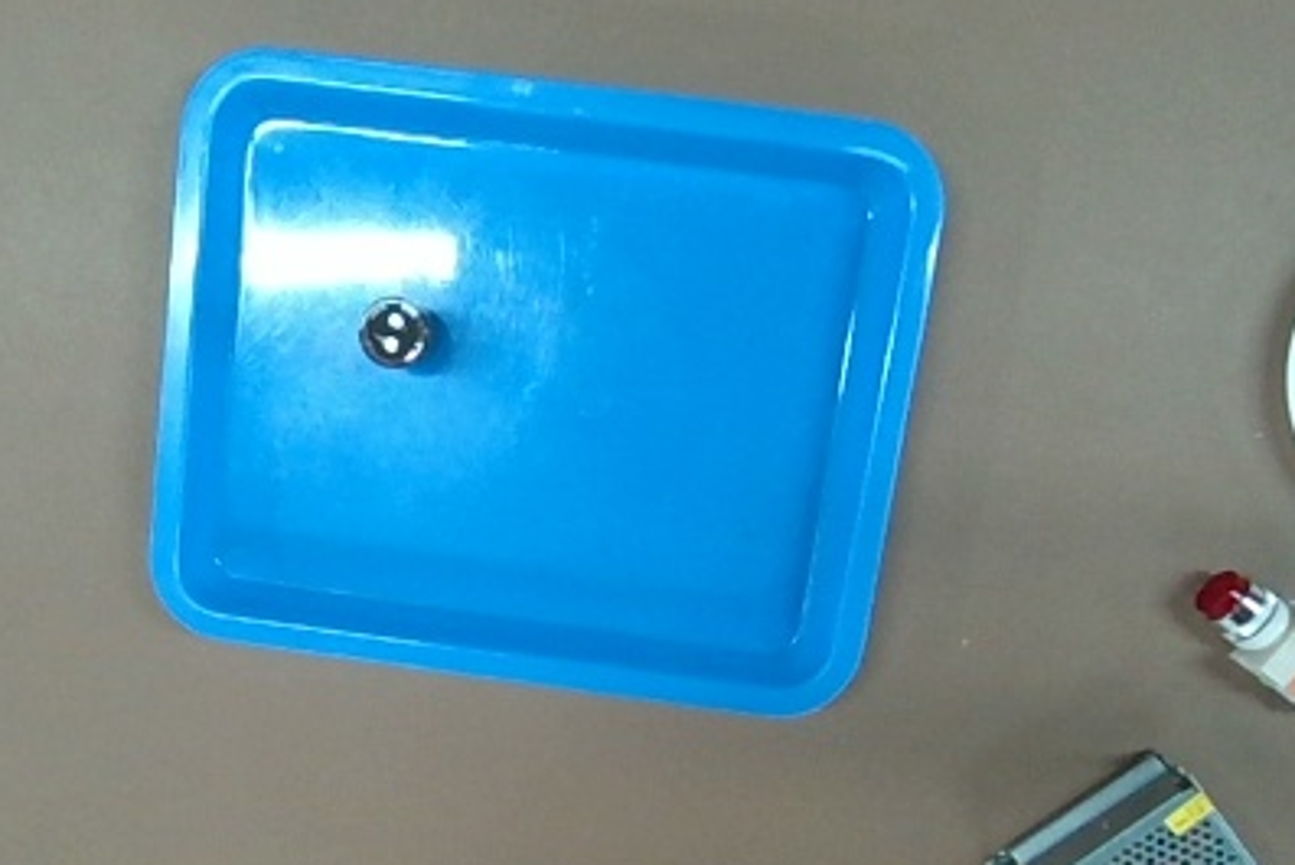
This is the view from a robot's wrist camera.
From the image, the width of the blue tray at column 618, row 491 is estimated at 0.334 m.
